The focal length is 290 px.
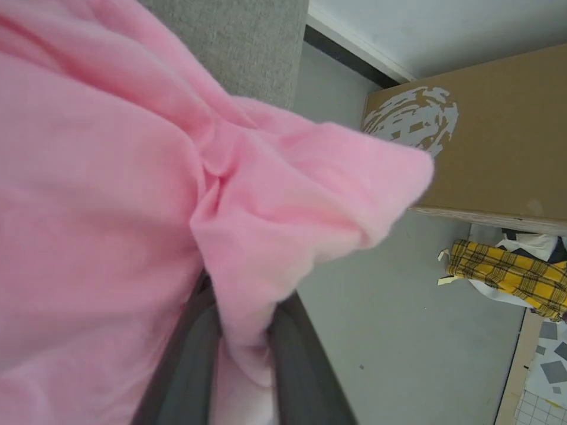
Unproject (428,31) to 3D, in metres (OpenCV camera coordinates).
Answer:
(0.237, -0.298, 0.501)

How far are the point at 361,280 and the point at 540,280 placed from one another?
51.5cm

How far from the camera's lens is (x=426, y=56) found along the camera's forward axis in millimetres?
572

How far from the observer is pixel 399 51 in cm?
56.1

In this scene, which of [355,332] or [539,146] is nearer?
[539,146]

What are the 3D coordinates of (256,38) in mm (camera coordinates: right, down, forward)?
(-14, -90, 148)

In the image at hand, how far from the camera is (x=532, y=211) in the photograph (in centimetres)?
45.6

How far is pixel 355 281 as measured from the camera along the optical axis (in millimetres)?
729

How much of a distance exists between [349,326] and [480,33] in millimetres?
632

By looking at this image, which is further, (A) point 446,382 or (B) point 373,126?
(A) point 446,382

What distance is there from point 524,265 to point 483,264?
10.4 centimetres

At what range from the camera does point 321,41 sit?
53.5 centimetres

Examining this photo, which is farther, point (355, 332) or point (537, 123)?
point (355, 332)

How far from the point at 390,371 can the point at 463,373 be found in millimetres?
373

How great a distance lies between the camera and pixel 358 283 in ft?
2.416

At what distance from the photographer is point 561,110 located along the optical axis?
0.440m

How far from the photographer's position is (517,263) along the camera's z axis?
2.763 ft
